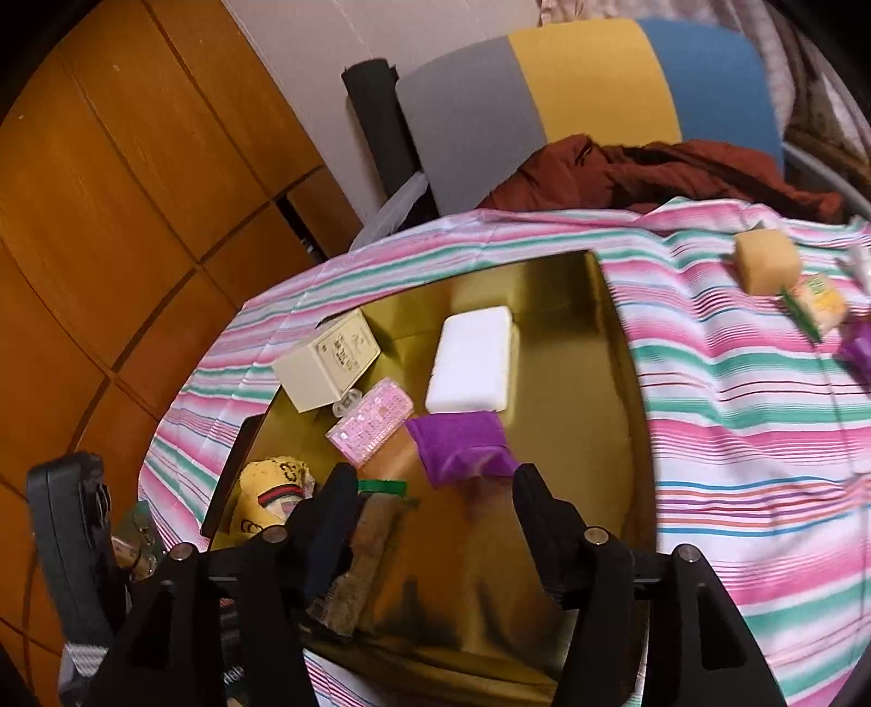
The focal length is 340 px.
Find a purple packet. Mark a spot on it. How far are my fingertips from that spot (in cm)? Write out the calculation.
Where the fingertips would meet: at (436, 473), depth ≈ 12.9 cm
Purple packet: at (458, 445), depth ≈ 17.7 cm
Forward = object depth - fingertip depth = 17.7 - 12.9 = 4.8 cm
Right of the fingertips ≈ 1.2 cm
Down from the fingertips ≈ -0.2 cm
Straight-line distance = √(forward² + right² + down²) = √(4.8² + 1.2² + (-0.2)²) = 5.0 cm
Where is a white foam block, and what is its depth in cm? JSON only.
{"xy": [473, 354], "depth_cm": 24.8}
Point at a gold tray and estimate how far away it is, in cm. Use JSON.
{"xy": [458, 619], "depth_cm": 14.8}
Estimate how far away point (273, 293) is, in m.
0.650
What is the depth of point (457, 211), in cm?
90.4
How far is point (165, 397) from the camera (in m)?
0.631
